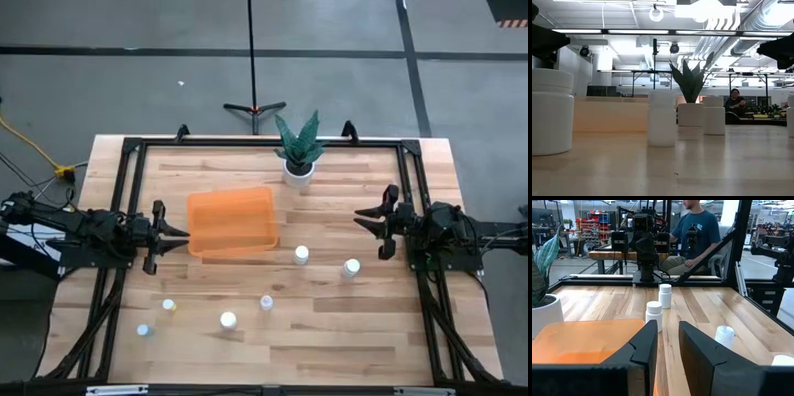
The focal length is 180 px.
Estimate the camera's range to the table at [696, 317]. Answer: Around 51.3 centimeters
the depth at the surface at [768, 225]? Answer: Around 441.6 centimeters
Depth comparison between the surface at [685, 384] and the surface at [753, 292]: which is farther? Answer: The surface at [753, 292]
